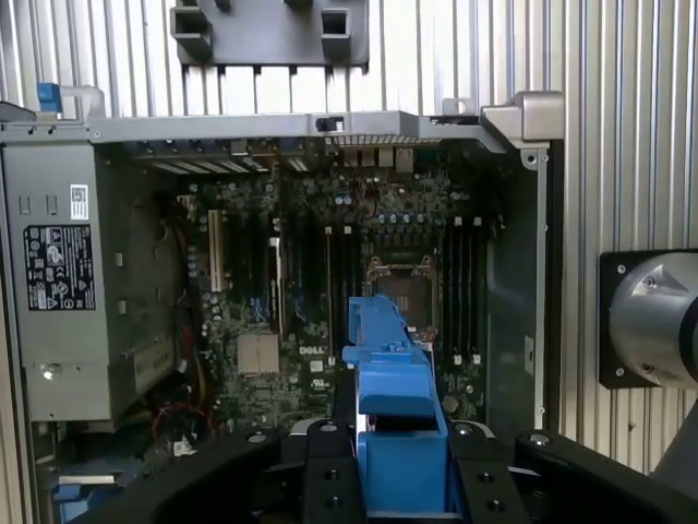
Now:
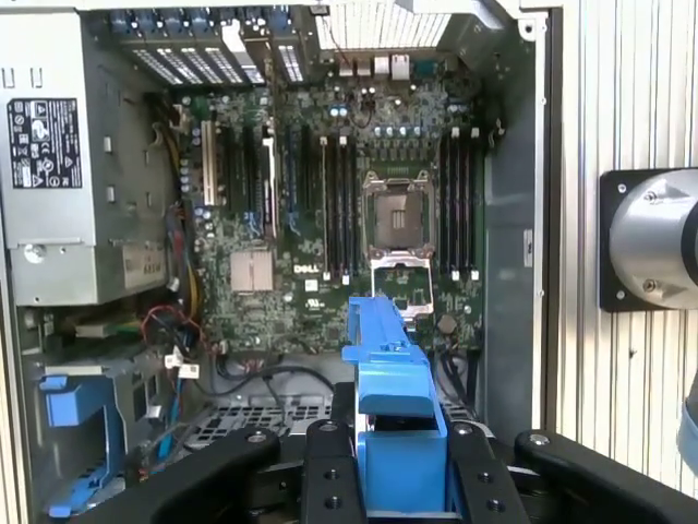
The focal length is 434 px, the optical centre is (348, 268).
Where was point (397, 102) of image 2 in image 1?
[401, 190]
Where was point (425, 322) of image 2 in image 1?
hidden
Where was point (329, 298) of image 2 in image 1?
[334, 378]
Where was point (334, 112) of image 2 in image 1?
[338, 201]
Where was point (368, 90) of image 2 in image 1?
[372, 179]
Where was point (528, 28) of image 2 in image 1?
[530, 158]
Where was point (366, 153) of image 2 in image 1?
[370, 239]
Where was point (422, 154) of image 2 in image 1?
[425, 240]
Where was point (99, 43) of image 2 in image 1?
[111, 165]
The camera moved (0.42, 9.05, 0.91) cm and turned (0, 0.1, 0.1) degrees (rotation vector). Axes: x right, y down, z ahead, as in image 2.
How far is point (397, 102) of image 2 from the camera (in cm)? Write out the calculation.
Match in image 1: (401, 190)
Lens distortion: small
Without the rotation = (401, 190) rotated by (0, -0.1, -0.1) degrees = (400, 190)
Disparity in y = 190 - 102 = 88 px
Pixels from centre = 190 - 268 = -78 px
Depth = (focal length * move down - pixels from centre * move ahead) / disparity = (434 * 9.05 - (-78) * 0.91) / 88 = (3927.7 - (-70.98)) / 88 = 3998.68 / 88 = 45.4 cm
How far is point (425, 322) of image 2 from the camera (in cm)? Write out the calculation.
Match in image 1: hidden, so can't triangulate
Estimated depth: about 48.0 cm
